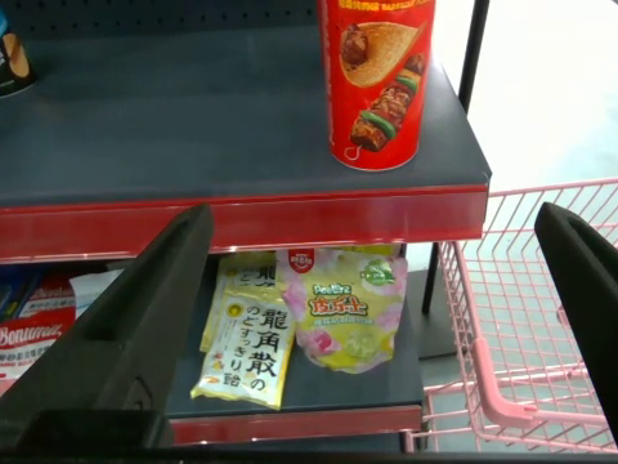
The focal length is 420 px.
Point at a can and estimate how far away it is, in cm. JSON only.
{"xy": [376, 31], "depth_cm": 22.5}
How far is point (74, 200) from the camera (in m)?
0.281
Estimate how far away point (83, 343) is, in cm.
7.5
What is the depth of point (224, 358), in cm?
64.3
